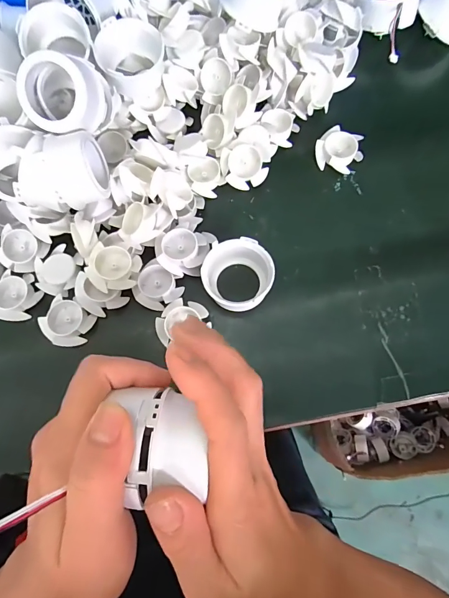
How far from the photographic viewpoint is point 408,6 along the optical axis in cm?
32.4

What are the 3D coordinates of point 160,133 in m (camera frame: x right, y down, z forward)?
(-0.059, -0.151, 0.322)

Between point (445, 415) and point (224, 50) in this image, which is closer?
point (224, 50)

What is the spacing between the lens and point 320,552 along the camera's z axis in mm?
199

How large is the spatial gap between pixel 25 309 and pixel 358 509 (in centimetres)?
93.8

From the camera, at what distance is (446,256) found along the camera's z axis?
284 millimetres

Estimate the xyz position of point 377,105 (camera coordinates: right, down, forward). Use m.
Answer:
(0.145, -0.184, 0.334)

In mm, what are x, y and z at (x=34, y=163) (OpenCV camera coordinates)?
(-129, -92, 238)

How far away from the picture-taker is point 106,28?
0.278 m

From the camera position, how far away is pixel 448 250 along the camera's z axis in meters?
0.284

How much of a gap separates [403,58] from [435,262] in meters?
0.236

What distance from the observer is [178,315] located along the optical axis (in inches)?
10.98

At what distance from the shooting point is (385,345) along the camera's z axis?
0.271 metres

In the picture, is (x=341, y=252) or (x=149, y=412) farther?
(x=341, y=252)

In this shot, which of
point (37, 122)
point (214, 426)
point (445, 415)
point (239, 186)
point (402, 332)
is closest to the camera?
point (214, 426)

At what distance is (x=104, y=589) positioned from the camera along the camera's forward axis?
0.140 m

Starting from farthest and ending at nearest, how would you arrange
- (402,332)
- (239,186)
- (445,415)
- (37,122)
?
(445,415), (239,186), (402,332), (37,122)

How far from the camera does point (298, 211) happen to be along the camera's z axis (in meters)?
0.308

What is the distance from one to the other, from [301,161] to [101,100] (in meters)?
0.174

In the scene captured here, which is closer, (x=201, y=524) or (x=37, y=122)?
(x=201, y=524)

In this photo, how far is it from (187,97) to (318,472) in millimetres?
901

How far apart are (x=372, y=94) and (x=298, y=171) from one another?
11.4 cm

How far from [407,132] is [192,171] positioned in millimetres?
200
